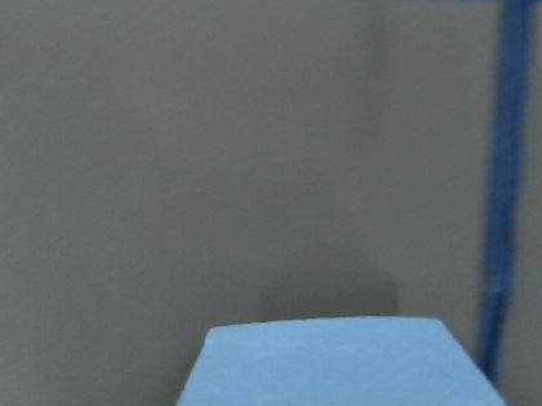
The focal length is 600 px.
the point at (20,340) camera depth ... 18.3 centimetres
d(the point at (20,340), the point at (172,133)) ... 7.7 centimetres
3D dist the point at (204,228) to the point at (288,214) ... 2.5 centimetres
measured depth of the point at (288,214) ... 17.7 centimetres
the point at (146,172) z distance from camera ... 17.8 centimetres
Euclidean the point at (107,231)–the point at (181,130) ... 3.7 centimetres
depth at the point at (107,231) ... 18.0 centimetres
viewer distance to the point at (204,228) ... 17.9 centimetres
